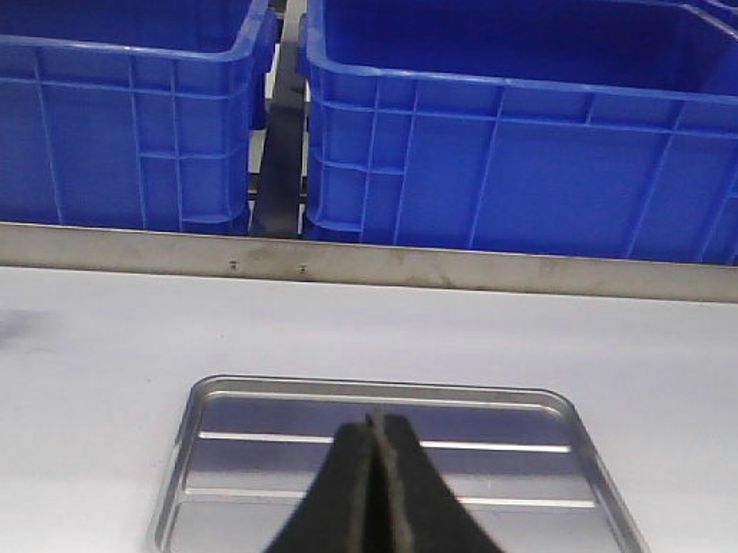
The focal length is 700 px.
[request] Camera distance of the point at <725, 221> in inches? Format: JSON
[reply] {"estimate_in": 23.1}
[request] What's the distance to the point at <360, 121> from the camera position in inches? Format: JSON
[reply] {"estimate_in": 20.6}
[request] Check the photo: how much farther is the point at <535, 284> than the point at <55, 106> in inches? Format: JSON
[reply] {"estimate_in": 3.7}
